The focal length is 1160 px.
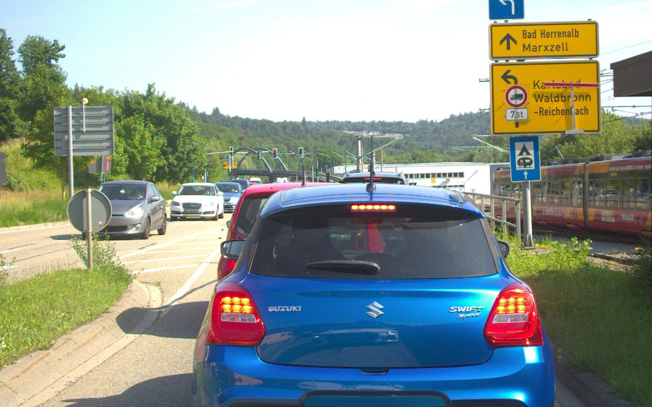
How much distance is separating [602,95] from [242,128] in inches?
577

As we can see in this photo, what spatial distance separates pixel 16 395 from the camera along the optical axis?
7.82 m

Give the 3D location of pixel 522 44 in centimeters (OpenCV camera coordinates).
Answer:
(327, -253, 1914)

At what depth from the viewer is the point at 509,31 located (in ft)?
62.8

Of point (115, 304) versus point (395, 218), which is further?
point (115, 304)

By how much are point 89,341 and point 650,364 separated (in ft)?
15.8

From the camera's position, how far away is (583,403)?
317 inches

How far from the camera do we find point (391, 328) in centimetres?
523

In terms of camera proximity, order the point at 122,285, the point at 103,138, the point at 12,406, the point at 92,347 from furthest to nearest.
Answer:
the point at 103,138, the point at 122,285, the point at 92,347, the point at 12,406

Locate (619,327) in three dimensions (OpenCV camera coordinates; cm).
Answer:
(252, 109, 992)

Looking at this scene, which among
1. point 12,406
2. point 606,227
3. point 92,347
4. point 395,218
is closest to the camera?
point 395,218

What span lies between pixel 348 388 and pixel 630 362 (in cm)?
369

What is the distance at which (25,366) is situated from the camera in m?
8.69

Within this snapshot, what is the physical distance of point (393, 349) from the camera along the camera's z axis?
5.20 meters

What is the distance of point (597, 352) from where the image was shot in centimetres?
896

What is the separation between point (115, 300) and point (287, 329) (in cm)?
759

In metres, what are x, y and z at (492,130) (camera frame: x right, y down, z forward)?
(2.79, -1.14, 19.23)

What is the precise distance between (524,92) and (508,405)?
14429 millimetres

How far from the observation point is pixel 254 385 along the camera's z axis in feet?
17.2

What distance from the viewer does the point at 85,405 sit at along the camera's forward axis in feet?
26.0

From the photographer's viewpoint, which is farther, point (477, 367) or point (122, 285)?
point (122, 285)

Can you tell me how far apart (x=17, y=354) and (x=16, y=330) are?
3.55 ft

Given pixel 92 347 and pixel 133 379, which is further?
pixel 92 347
